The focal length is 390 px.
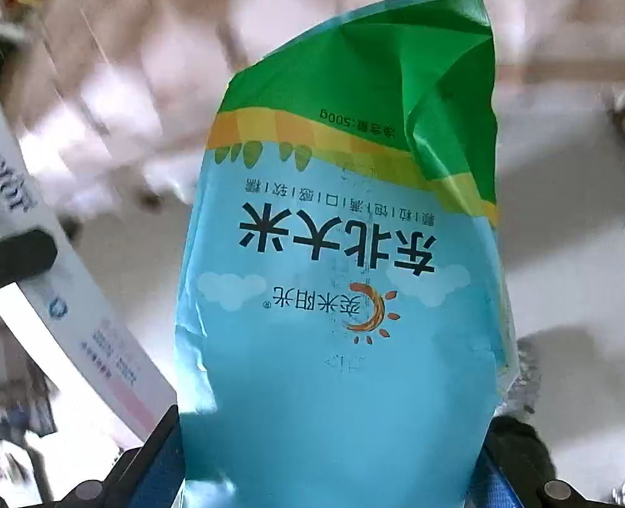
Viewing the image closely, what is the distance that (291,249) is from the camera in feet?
0.309

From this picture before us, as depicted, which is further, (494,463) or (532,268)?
(532,268)

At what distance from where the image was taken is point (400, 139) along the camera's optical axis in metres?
0.098

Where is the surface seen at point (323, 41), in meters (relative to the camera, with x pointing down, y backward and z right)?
(-0.062, -0.101, 0.002)

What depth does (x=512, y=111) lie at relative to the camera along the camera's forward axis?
72.2 cm

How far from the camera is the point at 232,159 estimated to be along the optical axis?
0.098 m

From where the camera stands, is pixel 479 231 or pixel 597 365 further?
pixel 597 365

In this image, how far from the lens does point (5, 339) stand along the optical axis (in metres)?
1.436

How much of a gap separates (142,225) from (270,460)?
39.57 inches

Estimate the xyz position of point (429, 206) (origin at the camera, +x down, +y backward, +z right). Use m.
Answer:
(-0.013, -0.095, 0.030)

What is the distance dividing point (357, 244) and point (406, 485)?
63mm

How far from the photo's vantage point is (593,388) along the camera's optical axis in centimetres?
59.9

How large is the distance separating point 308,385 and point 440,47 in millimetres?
101

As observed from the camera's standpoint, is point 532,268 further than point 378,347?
Yes

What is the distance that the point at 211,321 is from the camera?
0.304 ft

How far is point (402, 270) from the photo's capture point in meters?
0.093

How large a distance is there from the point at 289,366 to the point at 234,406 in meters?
0.018

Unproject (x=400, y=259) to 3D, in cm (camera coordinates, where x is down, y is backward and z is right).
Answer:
(0.1, -9.4, 2.2)

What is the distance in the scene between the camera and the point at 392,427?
8.7 centimetres

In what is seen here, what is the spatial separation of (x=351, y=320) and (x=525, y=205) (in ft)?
2.440

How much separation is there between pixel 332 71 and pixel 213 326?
0.075 m
